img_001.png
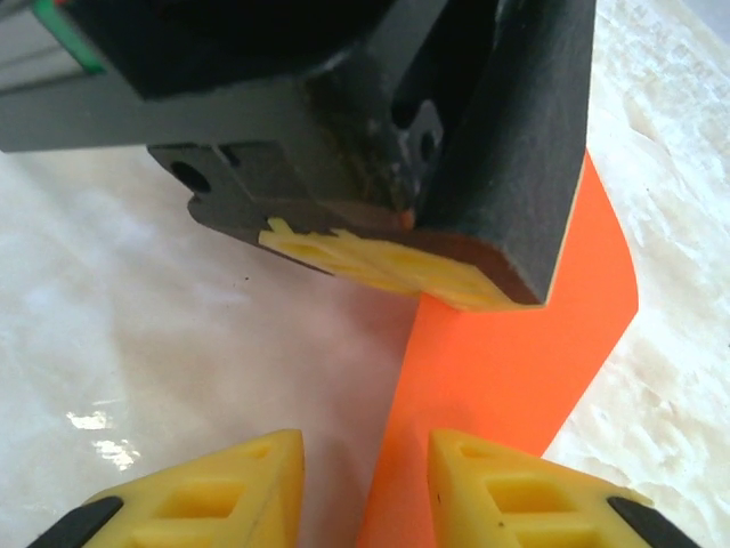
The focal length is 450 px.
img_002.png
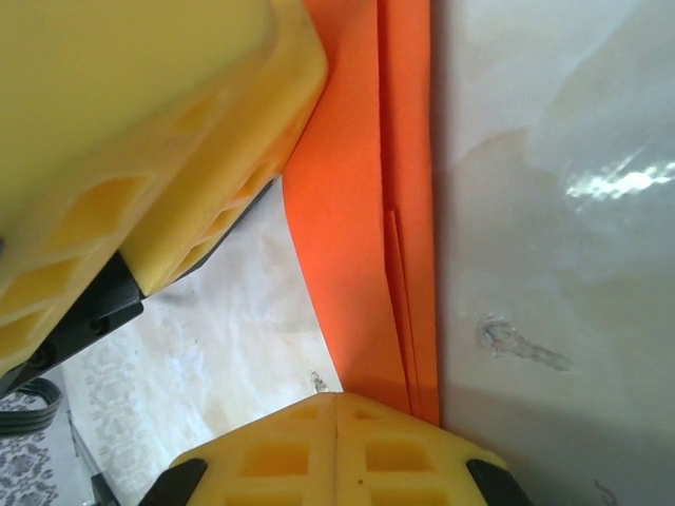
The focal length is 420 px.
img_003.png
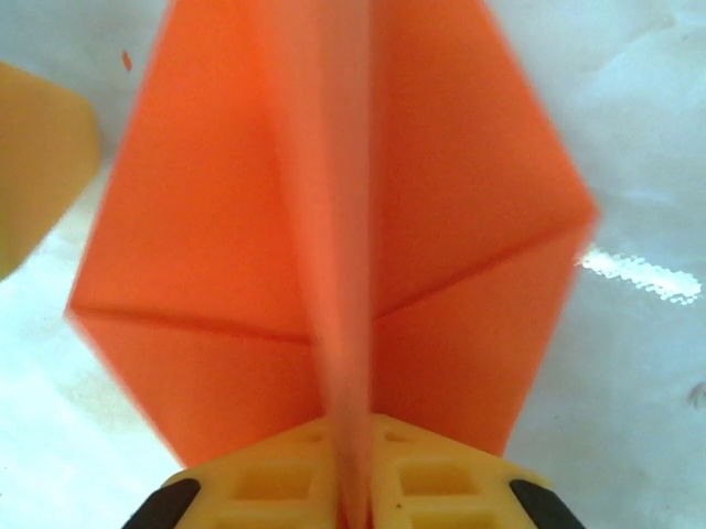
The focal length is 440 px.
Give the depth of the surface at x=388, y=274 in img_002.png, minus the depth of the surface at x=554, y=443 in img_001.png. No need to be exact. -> -3 inches
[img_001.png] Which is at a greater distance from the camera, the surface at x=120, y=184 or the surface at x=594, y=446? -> The surface at x=594, y=446
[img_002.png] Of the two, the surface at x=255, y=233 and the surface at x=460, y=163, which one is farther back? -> The surface at x=255, y=233
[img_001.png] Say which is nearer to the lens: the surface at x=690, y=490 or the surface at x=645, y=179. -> The surface at x=690, y=490
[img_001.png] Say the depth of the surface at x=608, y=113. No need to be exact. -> Around 10 inches
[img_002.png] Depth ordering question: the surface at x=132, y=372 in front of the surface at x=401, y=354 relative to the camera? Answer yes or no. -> No
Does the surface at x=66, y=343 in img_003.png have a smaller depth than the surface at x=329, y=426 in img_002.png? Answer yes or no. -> No
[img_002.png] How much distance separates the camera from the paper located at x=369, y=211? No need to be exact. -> Around 3 inches
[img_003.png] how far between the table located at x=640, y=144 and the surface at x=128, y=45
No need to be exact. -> Around 4 inches
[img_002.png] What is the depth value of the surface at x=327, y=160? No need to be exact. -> Around 3 inches
